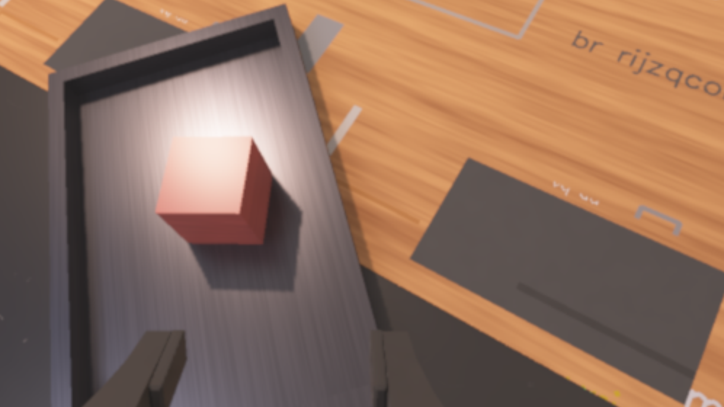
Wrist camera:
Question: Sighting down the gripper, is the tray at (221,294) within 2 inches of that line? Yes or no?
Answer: No

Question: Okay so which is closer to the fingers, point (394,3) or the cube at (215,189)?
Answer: The cube at (215,189)

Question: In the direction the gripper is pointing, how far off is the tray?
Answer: 5 inches

